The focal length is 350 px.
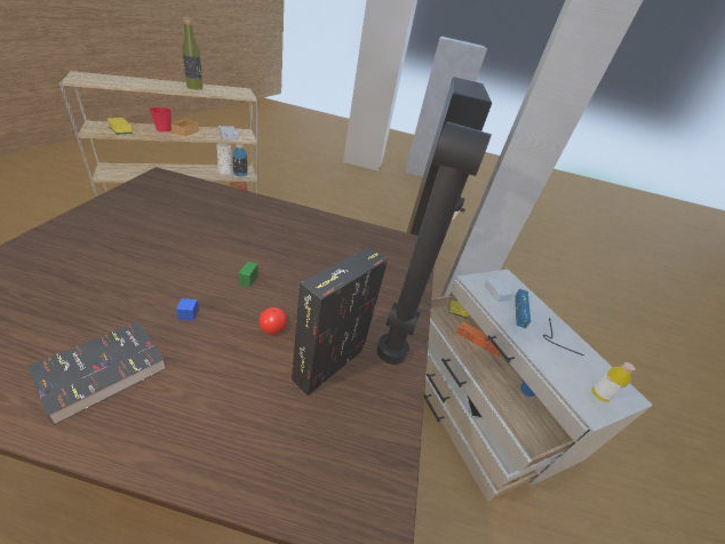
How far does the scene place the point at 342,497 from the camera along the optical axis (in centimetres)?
61.3

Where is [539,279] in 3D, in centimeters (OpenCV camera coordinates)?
(121.8, 5.5, 240.9)

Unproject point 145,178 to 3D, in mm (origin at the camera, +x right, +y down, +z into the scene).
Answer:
(-837, -358, 1347)

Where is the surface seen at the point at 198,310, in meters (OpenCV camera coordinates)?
(-0.415, 0.098, 0.882)

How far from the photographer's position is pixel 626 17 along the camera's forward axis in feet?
3.789

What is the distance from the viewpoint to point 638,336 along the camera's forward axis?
82.91 inches

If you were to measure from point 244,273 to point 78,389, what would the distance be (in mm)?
424

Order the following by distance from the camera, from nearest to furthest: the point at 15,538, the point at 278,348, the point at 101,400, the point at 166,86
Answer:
1. the point at 101,400
2. the point at 278,348
3. the point at 15,538
4. the point at 166,86

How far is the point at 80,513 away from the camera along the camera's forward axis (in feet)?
3.302

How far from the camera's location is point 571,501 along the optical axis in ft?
4.190

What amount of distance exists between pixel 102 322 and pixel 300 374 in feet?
1.590

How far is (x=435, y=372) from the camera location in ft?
4.461

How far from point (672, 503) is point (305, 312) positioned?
1682 mm

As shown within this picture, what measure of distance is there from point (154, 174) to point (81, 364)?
0.944m

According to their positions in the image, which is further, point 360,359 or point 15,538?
point 15,538

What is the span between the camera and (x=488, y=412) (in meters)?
1.166

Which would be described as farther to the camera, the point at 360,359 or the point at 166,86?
the point at 166,86

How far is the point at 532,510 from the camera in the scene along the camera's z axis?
122.9 centimetres

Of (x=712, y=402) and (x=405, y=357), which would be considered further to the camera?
(x=712, y=402)

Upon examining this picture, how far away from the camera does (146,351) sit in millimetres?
732

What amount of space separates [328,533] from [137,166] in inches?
64.14

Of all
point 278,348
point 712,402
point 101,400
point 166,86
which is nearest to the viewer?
point 101,400

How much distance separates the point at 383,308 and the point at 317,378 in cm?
33.5
